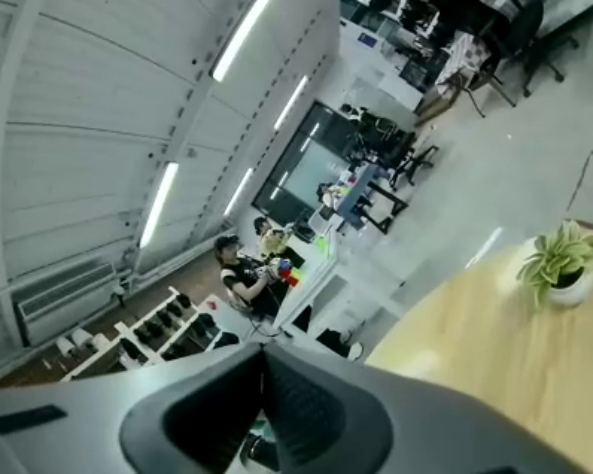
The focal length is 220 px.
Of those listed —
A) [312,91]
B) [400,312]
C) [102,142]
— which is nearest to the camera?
[400,312]

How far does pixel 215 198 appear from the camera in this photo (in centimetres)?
441.6

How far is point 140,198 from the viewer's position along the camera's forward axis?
8.322 ft

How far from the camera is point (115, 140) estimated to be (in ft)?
5.444

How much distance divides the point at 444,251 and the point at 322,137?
379.0cm

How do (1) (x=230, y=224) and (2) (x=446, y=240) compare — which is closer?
(2) (x=446, y=240)

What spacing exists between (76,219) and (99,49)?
1.675m

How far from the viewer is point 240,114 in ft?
11.441

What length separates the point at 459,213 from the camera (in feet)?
5.601

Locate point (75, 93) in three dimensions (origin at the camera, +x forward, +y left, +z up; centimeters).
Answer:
(101.8, 161.3, 109.5)

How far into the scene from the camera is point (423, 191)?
261.5 cm

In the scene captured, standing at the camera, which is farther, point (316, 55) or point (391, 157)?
point (316, 55)

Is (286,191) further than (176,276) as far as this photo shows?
Yes

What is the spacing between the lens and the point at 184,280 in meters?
3.899

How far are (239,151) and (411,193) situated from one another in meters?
3.230

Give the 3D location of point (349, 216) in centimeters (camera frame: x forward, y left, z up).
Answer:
(279.3, -66.0, 24.7)

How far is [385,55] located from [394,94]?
97.0 centimetres

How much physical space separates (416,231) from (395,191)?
157.2cm

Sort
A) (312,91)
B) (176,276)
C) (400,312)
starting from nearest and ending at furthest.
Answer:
(400,312), (176,276), (312,91)

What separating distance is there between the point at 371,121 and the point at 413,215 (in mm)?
2073

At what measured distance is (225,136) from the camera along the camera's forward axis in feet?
11.563

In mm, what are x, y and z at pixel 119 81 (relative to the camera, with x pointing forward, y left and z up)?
(1313, 1450, 1338)

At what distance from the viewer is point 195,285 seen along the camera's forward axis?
156.73 inches
